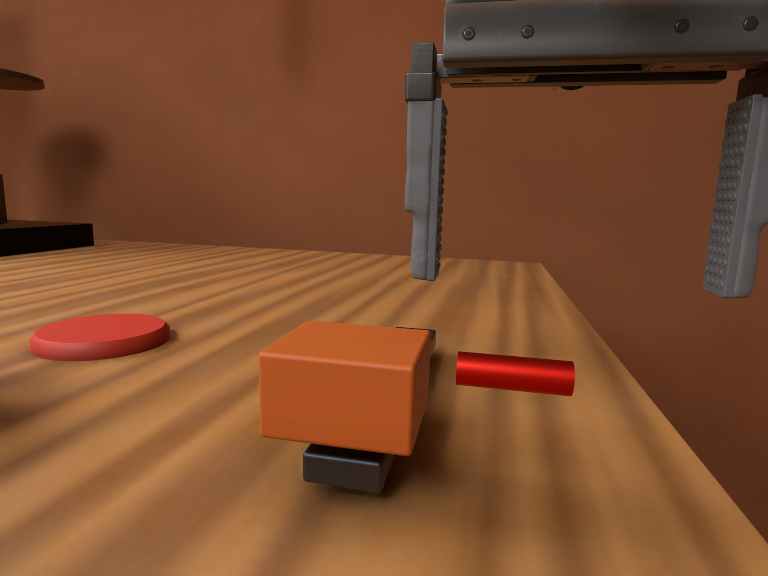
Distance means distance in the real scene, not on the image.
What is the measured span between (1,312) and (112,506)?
42.1cm

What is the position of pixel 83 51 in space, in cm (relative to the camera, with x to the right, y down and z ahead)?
(-77.8, -61.2, 129.5)

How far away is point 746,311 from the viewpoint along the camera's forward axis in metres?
1.084

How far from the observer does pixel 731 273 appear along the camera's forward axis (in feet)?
0.626

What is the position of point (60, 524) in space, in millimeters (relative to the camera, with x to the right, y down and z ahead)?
(-126, 92, 194)

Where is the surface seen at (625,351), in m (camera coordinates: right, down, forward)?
(0.555, 0.146, 1.149)

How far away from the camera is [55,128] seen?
135.0 cm

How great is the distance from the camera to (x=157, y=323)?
1.442 feet

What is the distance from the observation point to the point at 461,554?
184 millimetres

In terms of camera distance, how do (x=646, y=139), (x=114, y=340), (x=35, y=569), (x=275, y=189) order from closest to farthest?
(x=35, y=569) < (x=114, y=340) < (x=646, y=139) < (x=275, y=189)

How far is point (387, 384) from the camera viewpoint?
185 mm

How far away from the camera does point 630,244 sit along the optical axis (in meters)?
1.108

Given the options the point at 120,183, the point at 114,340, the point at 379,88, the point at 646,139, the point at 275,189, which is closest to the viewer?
the point at 114,340

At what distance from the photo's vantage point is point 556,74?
0.697ft

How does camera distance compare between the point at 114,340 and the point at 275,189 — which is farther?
the point at 275,189

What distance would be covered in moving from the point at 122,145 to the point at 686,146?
1.354 metres

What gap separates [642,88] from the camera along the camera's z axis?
1.051 m

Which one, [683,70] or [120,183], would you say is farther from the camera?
[120,183]

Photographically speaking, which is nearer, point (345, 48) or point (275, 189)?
point (345, 48)

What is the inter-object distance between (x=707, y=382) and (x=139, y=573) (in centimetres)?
125.7

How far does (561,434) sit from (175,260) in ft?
2.689

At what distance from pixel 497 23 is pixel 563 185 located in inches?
39.78

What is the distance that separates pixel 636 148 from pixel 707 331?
17.06 inches
